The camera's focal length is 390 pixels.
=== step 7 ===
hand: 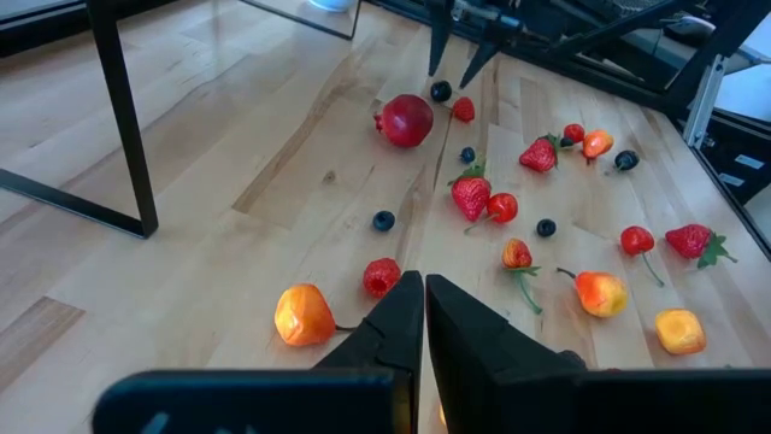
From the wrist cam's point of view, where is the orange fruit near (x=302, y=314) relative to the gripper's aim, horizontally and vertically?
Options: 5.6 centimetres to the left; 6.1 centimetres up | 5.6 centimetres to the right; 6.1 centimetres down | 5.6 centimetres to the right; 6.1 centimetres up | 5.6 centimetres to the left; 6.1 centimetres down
5.6 centimetres to the left; 6.1 centimetres down
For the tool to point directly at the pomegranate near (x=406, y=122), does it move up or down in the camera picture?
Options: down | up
up
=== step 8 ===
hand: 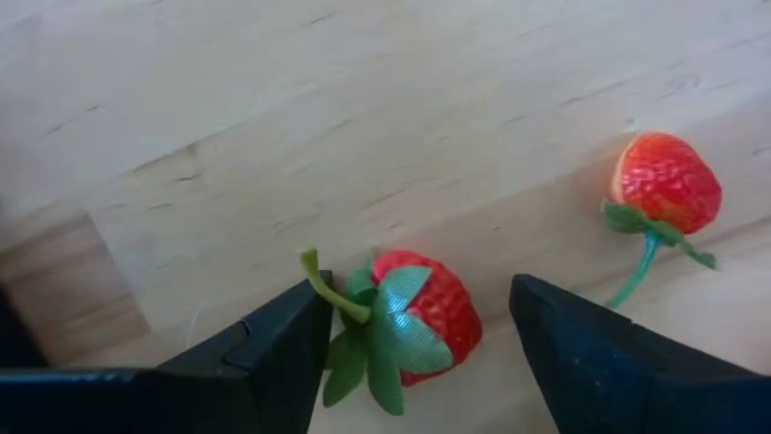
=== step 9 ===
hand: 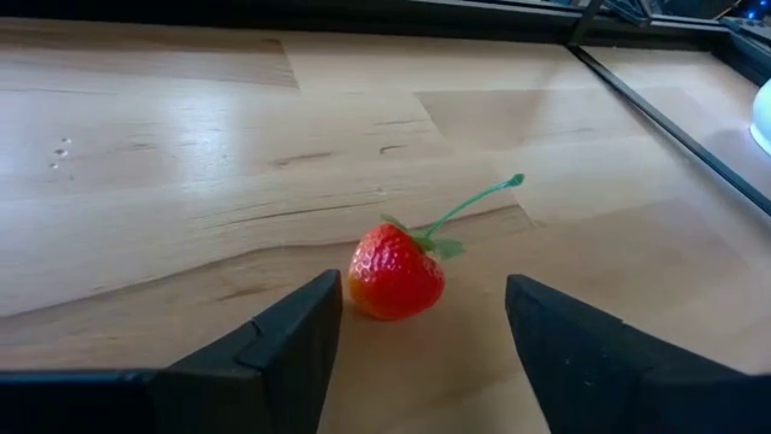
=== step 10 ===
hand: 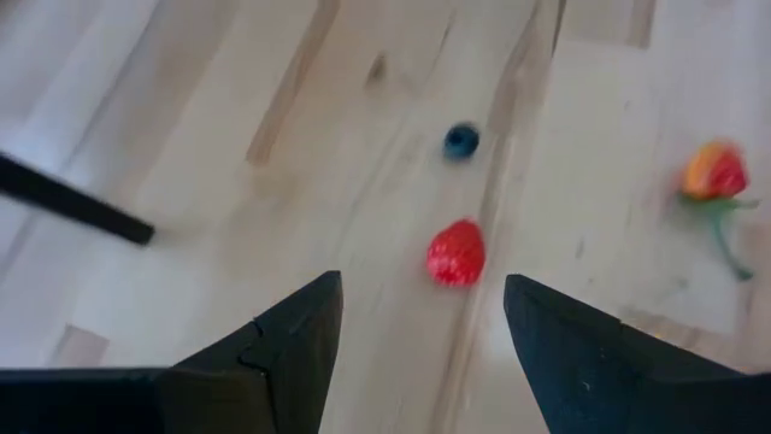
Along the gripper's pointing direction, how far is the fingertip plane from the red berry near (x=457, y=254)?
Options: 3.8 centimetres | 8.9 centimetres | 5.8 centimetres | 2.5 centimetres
3.8 centimetres
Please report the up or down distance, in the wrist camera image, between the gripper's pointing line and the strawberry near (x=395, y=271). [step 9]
0.9 centimetres up
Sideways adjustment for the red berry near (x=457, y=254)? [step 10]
1.6 centimetres to the right
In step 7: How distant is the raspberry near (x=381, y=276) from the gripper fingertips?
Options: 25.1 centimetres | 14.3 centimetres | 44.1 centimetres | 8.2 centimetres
14.3 centimetres
